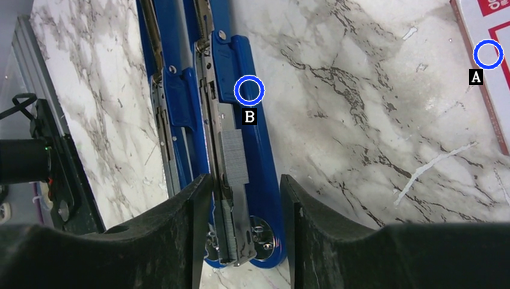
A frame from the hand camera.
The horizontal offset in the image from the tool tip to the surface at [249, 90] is 1 millimetre to the right.
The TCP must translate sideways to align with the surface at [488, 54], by 93 millimetres to the right.
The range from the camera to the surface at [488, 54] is 97 millimetres.
